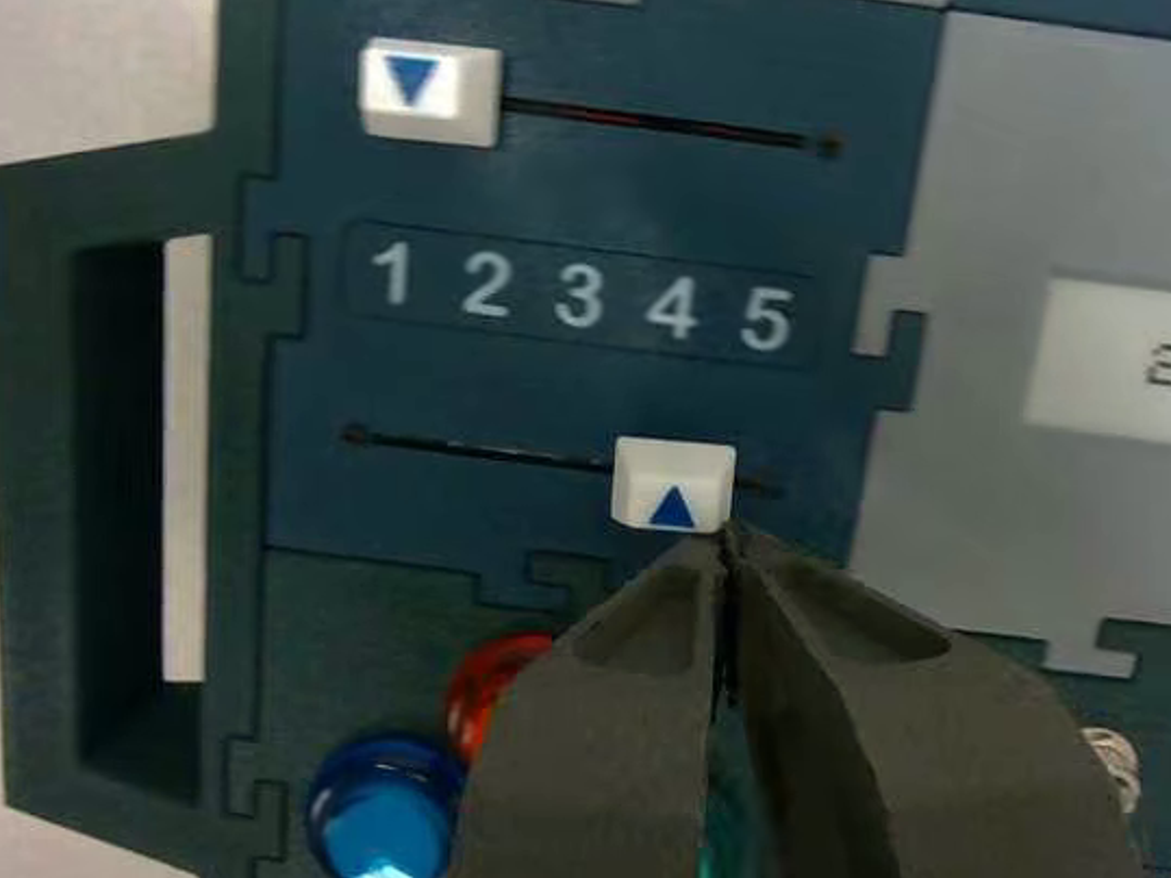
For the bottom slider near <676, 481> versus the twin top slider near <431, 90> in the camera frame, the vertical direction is down.
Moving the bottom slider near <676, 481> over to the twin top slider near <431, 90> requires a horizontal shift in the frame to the left.
